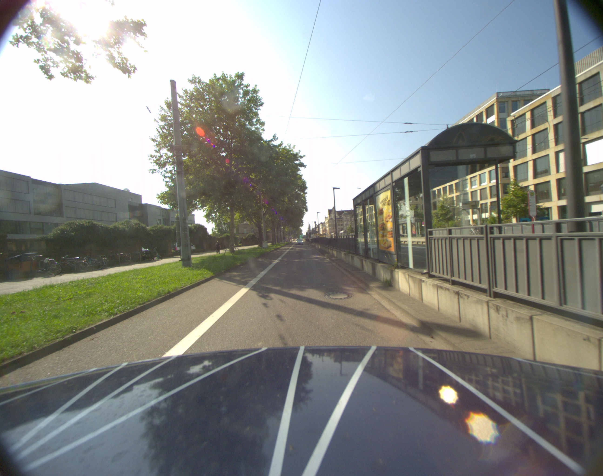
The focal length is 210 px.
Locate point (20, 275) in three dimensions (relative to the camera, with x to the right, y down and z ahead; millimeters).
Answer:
(-14612, 1825, 10952)

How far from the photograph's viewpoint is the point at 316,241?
117 feet

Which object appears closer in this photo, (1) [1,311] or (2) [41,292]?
(1) [1,311]

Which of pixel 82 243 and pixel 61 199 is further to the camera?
pixel 61 199

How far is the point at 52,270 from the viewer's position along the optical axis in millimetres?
11622

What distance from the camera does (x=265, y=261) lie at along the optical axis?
15559mm

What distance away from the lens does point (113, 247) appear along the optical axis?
58.3 ft

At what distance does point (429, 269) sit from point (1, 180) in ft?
207

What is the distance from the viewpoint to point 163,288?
6861 mm

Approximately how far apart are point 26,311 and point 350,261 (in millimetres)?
10427

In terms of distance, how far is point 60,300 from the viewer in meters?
6.18

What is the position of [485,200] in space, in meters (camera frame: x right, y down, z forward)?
(45.25, -9.81, 52.36)

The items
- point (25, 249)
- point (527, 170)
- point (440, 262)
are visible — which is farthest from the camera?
point (527, 170)

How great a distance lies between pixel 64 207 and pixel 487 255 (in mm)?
68508

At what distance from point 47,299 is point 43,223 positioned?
184 feet

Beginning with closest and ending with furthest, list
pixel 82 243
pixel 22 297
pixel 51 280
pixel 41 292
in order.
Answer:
pixel 22 297
pixel 41 292
pixel 51 280
pixel 82 243

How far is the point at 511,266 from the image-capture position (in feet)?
8.01

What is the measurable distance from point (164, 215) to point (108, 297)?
8664 cm

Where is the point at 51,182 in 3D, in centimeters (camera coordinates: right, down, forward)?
(-5194, -1196, 4377)

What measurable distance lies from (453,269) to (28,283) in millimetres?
17149

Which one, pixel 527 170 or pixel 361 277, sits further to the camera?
pixel 527 170

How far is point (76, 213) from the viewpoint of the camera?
156ft

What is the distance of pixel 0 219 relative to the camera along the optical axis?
3534 cm
